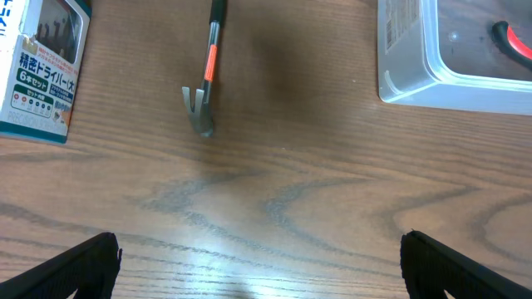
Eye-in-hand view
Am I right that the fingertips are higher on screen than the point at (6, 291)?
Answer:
Yes.
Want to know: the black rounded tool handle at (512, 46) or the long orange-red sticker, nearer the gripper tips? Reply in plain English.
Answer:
Comparing distances from the fingertips to the black rounded tool handle at (512, 46) and to the long orange-red sticker, the shorter one belongs to the long orange-red sticker.
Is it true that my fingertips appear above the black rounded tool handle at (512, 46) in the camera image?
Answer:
No.
